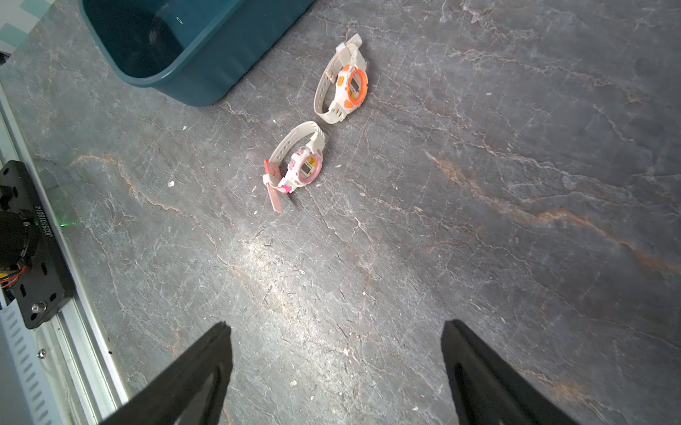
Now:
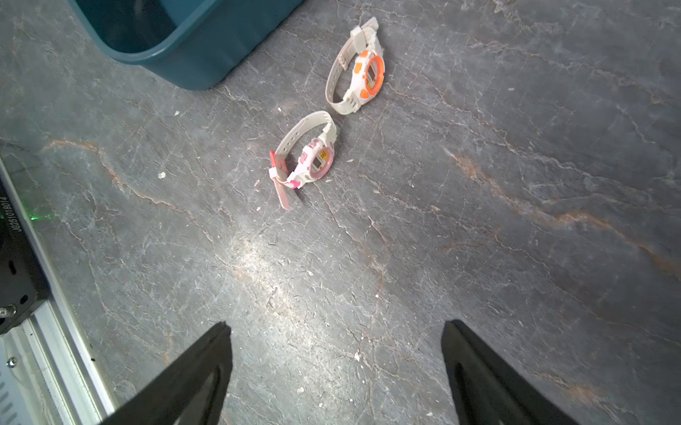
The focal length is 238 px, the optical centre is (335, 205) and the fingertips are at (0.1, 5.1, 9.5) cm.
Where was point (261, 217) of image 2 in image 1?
[258, 220]
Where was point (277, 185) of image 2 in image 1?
[270, 190]
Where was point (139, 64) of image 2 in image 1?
[151, 86]
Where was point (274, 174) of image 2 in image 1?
[267, 180]
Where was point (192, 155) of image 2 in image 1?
[198, 165]
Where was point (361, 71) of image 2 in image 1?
[344, 84]
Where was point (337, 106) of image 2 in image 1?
[324, 116]
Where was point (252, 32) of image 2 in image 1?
[249, 52]
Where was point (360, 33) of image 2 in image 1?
[344, 49]
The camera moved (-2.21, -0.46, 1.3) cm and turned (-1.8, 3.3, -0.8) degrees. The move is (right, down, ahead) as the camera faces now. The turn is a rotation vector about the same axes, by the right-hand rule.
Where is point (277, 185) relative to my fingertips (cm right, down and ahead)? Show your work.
In image 1: (270, 190)
Lens distortion: small
Corrected for the turn = (270, 190) rotated by (1.8, -3.3, 0.8) degrees = (255, 181)
Parallax in x = 255 - 277 = -22 px
Pixels from centre = 255 - 335 = -80 px
Depth = (focal length × move right - pixels from centre × move ahead) / parallax = (238 × (-2.21) - (-80) × 1.3) / (-22) = (-525.98 - (-104)) / (-22) = -421.98 / (-22) = 19.2 cm
Right of the camera = (x - centre x) × depth / focal length = (277 - 335) × 19.2 / 238 = -4.7 cm
Down from the camera = (y - centre y) × depth / focal length = (185 - 205) × 19.2 / 238 = -1.6 cm
Offset = (right, down, depth) - fingertips = (-4.7, -1.6, 19.2) - (0.1, 5.1, 9.5) = (-4.8, -6.7, 9.7) cm
If I closed now, would that point be between the fingertips? no
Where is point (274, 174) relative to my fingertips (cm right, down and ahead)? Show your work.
In image 1: (267, 180)
Lens distortion: small
Corrected for the turn = (267, 180) rotated by (1.8, -3.3, 0.8) degrees = (252, 171)
Parallax in x = 252 - 274 = -22 px
Pixels from centre = 252 - 335 = -83 px
Depth = (focal length × move right - pixels from centre × move ahead) / parallax = (238 × (-2.21) - (-83) × 1.3) / (-22) = (-525.98 - (-107.9)) / (-22) = -418.08 / (-22) = 19.0 cm
Right of the camera ≈ -4.8 cm
Down from the camera ≈ -2.3 cm
Offset = (right, down, depth) - fingertips = (-4.8, -2.3, 19.0) - (0.1, 5.1, 9.5) = (-4.9, -7.4, 9.5) cm
If I closed now, would that point be between the fingertips? no
